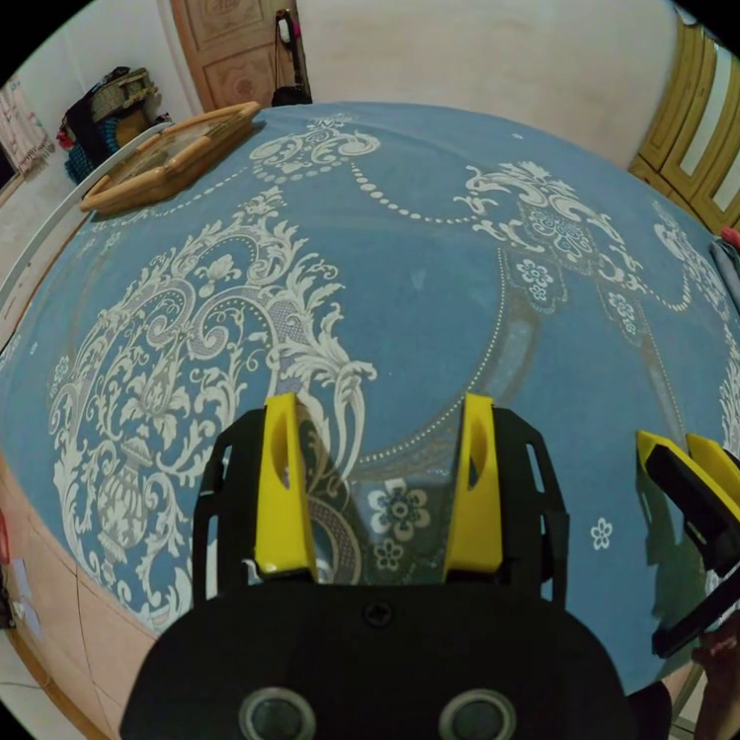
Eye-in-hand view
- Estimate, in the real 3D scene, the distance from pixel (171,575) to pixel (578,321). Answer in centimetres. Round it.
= 57
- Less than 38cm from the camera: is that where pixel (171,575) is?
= Yes.
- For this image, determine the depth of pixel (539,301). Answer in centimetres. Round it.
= 32
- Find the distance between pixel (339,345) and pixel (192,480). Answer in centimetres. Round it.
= 22
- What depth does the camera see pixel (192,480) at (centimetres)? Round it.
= 24
